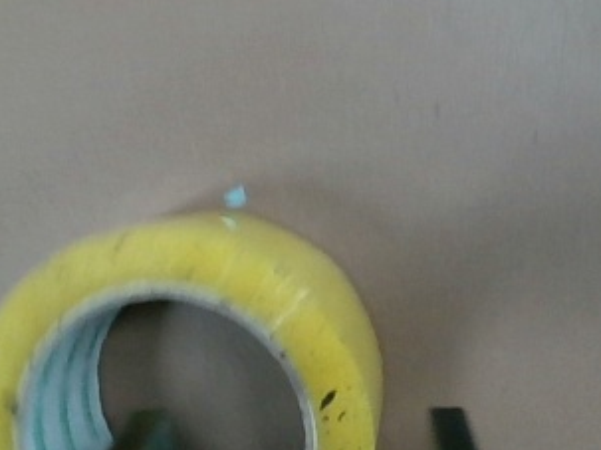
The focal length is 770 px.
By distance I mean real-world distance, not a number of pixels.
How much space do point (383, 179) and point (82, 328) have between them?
96 mm

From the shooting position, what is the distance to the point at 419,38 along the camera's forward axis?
230mm

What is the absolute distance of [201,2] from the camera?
23.8cm

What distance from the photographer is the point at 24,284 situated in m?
0.196

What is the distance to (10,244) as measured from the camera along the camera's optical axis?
0.252 metres

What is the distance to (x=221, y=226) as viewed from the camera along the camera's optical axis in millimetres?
205

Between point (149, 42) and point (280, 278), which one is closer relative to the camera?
point (280, 278)

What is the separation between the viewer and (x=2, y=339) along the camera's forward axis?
0.649 ft

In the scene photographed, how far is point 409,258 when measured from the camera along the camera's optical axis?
0.767 feet

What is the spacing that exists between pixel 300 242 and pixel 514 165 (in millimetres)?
68

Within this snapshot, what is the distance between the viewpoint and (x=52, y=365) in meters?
0.208

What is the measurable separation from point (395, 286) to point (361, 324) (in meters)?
0.020

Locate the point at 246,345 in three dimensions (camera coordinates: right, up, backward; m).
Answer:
(-0.016, -0.037, -0.241)

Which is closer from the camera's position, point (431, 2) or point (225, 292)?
point (225, 292)

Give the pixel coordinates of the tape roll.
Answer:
[177, 407]

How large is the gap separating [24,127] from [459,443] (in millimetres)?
174

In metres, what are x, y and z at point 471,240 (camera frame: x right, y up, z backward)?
(0.052, -0.005, -0.231)

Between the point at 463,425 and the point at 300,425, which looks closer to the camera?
the point at 463,425
